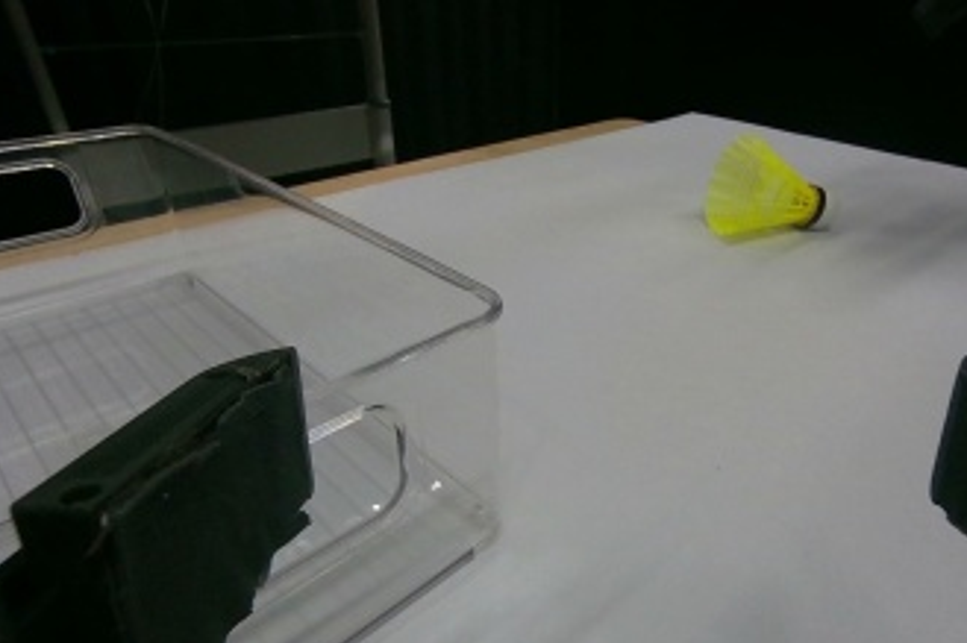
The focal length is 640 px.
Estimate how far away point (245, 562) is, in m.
0.073
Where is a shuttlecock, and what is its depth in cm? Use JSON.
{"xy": [759, 189], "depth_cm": 39.1}
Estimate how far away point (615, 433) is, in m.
0.238
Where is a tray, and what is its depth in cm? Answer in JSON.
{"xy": [424, 277], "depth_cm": 17.2}
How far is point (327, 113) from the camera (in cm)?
177.6
